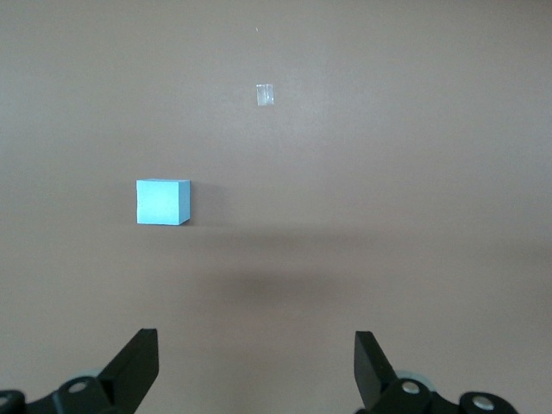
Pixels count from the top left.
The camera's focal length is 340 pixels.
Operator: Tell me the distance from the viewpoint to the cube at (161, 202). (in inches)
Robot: 18.6 in
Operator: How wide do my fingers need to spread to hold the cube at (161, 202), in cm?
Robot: 7.6 cm
